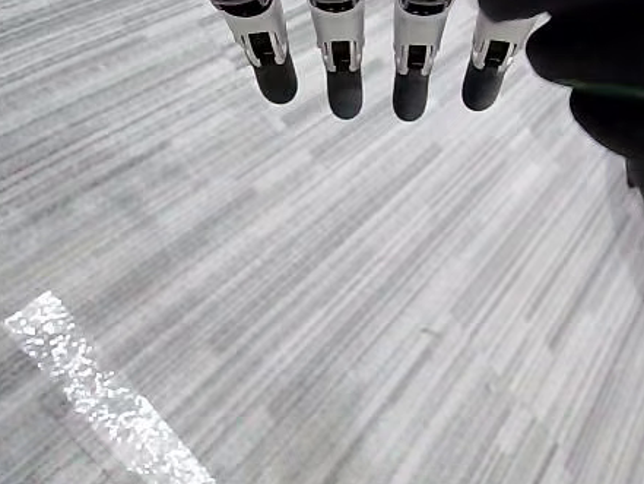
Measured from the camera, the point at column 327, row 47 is 15cm away.
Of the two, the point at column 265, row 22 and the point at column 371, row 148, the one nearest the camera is the point at column 265, row 22.
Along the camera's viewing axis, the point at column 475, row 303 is 72cm out.
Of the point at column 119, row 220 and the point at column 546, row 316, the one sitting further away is the point at column 546, row 316.
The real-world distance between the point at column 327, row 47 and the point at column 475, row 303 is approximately 65cm.
